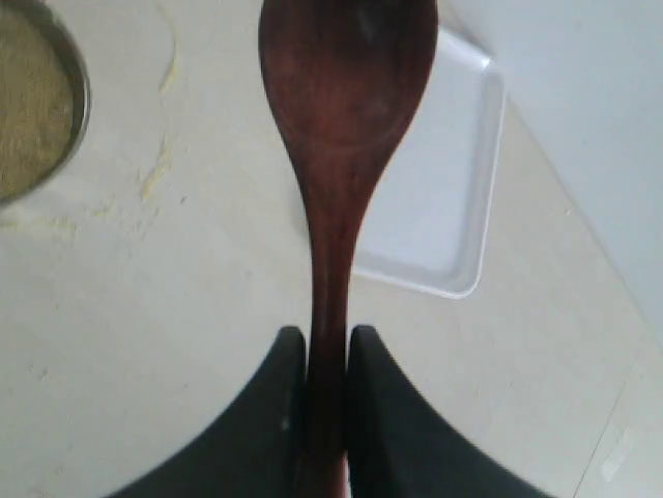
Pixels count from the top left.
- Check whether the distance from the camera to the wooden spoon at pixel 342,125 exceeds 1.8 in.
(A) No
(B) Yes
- B
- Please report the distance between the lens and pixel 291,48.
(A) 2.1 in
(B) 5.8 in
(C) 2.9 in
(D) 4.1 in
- D
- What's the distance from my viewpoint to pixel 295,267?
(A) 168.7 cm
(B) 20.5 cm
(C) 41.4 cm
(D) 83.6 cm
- C
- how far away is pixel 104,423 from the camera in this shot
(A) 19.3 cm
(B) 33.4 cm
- B
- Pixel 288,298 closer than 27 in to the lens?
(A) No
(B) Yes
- B
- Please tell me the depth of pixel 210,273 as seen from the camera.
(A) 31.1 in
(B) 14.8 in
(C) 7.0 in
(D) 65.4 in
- B
